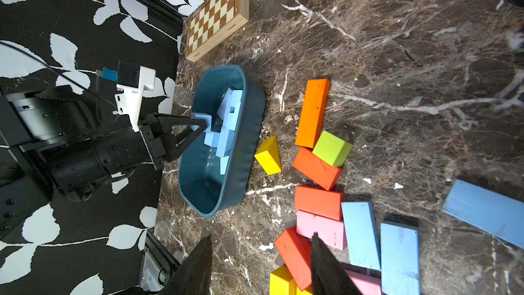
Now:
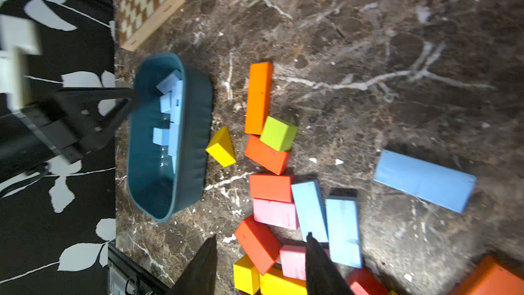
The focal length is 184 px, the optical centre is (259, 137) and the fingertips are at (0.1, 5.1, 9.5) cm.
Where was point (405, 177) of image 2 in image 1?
[485, 214]
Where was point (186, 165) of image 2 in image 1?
[234, 168]
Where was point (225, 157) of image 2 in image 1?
[272, 165]
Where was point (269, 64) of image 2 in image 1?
[327, 82]
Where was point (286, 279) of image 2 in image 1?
out of view
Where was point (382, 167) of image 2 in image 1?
[454, 199]
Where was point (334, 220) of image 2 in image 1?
[389, 248]
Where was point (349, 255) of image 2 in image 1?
[406, 291]
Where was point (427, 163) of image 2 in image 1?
[515, 201]
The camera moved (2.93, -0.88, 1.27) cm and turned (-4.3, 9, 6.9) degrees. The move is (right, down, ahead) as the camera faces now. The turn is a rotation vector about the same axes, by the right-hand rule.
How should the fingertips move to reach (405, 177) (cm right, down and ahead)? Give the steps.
In image 1: (485, 214)
Lens distortion: small
With the camera's turn undone = (485, 214) rotated by (4.3, -9, -6.9) degrees = (426, 167)
Shift in x = 426 − 405 = 21 px
Pixels from centre = 426 − 259 = 167 px
Depth = (focal length × move right − pixels from centre × move ahead) ÷ shift = (184 × 2.93 − 167 × 1.27) ÷ 21 = (539.12 − 212.09) ÷ 21 = 327.03 ÷ 21 = 15.6 cm
Right of the camera ≈ 12.5 cm
Down from the camera ≈ 3.2 cm
Offset = (right, down, depth) − fingertips = (12.5, 3.2, 15.6) − (0.1, 5.1, 9.5) = (12.4, -1.9, 6.1) cm
Between the fingers? no
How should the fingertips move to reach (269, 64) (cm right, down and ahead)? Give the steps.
In image 1: (327, 82)
Lens distortion: small
With the camera's turn undone = (327, 82) rotated by (4.3, -9, -6.9) degrees = (289, 63)
Shift in x = 289 − 269 = 20 px
Pixels from centre = 289 − 259 = 30 px
Depth = (focal length × move right − pixels from centre × move ahead) ÷ shift = (184 × 2.93 − 30 × 1.27) ÷ 20 = (539.12 − 38.1) ÷ 20 = 501.02 ÷ 20 = 25.1 cm
Right of the camera ≈ 1.3 cm
Down from the camera ≈ -9.3 cm
Offset = (right, down, depth) − fingertips = (1.3, -9.3, 25.1) − (0.1, 5.1, 9.5) = (1.2, -14.4, 15.6) cm
Between the fingers? no
